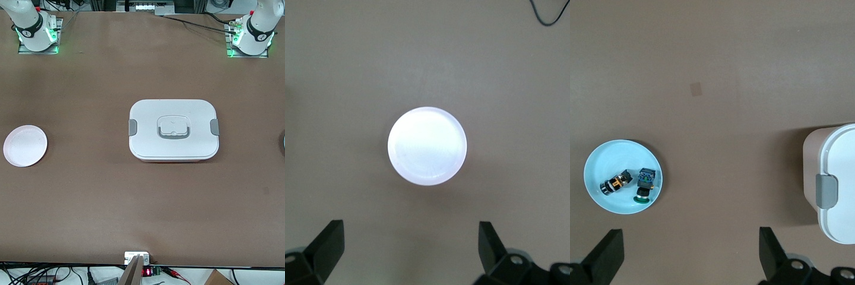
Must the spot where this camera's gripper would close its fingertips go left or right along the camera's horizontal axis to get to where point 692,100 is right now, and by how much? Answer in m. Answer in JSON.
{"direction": "left", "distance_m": 0.033}

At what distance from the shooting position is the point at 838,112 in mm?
549

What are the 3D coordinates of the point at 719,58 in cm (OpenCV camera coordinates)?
(1.5, -18.9, 51.7)

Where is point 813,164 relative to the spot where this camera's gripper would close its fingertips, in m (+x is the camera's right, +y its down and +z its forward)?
(0.212, -0.021, 0.291)

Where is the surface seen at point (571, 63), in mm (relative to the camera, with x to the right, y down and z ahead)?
(-315, -177, 503)

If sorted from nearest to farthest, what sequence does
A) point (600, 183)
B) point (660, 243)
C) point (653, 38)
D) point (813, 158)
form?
1. point (813, 158)
2. point (653, 38)
3. point (600, 183)
4. point (660, 243)

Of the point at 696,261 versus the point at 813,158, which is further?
the point at 696,261

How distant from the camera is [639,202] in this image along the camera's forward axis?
1.737ft

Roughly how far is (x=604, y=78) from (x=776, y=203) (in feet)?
1.666

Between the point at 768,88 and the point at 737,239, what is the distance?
15.24 inches

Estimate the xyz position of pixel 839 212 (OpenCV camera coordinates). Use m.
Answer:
(0.235, 0.129, 0.426)

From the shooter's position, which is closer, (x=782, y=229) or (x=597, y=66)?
(x=597, y=66)

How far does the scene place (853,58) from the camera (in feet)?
1.743

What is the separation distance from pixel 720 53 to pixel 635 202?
409mm

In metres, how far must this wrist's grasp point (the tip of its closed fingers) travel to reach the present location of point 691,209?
0.428

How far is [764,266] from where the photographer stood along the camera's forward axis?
136 mm

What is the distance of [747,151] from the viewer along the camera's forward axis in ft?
1.826

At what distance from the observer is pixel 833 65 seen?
1.743ft

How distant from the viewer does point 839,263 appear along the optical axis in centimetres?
62.2

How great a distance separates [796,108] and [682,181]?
0.323m

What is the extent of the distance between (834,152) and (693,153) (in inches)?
11.71

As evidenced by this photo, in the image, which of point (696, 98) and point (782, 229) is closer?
point (696, 98)

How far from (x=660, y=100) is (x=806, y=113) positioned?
34.5 centimetres

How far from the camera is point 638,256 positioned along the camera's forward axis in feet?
1.943

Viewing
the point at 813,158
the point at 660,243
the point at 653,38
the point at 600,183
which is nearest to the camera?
the point at 813,158

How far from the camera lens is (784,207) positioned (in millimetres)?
586

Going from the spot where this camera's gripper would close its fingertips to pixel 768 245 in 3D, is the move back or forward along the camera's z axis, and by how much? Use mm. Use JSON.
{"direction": "back", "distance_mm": 39}
